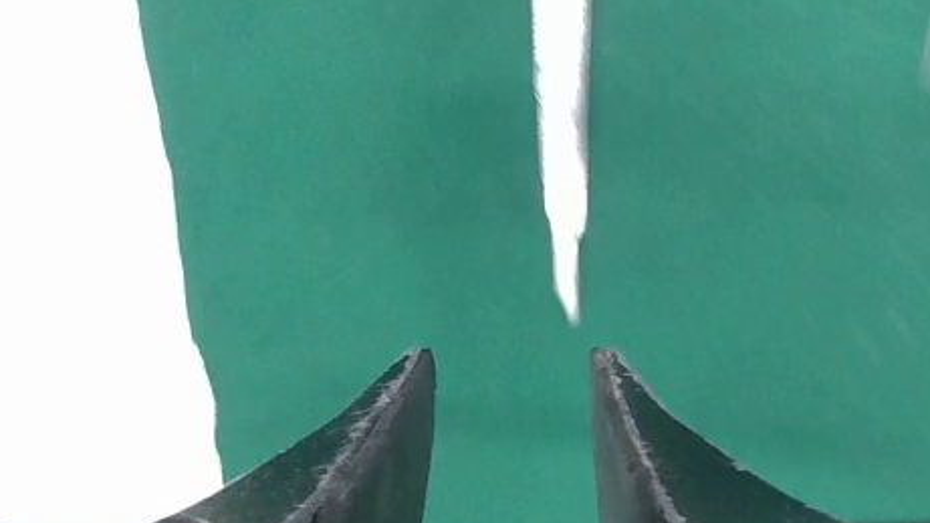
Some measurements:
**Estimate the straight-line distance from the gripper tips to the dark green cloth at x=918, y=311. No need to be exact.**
About 4 inches.

